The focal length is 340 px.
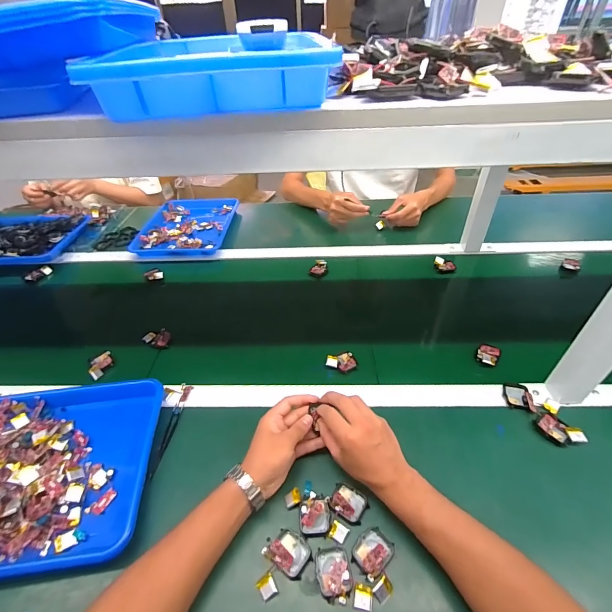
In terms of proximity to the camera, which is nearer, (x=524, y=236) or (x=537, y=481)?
(x=537, y=481)

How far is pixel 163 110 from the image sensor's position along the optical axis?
0.969ft

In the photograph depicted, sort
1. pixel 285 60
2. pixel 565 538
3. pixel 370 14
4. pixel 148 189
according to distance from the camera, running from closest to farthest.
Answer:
pixel 285 60 → pixel 565 538 → pixel 370 14 → pixel 148 189

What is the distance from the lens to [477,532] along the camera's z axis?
0.352 meters

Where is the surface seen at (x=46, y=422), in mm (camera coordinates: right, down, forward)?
(-395, 178, 516)

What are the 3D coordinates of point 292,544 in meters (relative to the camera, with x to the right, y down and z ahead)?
(-0.016, 0.285, 0.406)

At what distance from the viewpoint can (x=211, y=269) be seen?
0.835 meters

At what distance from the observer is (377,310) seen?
129.0cm

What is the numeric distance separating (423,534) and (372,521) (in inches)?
2.84

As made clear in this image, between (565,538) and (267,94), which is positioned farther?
(565,538)

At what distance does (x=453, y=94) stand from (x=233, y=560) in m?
0.539

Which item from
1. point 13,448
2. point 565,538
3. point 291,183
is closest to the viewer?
point 565,538

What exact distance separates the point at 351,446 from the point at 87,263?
0.858m

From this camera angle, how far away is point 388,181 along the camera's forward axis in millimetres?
1123

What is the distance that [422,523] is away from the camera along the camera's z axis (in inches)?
14.60

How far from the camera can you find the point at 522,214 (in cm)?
136.1

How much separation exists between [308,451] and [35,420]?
1.398ft

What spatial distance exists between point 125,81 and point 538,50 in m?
0.387

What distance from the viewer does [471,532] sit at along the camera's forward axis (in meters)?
0.352

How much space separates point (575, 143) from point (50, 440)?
2.425 feet

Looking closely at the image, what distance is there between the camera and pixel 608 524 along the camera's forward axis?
0.404 metres

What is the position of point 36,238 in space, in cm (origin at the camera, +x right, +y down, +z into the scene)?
(-71.4, -18.0, 89.8)
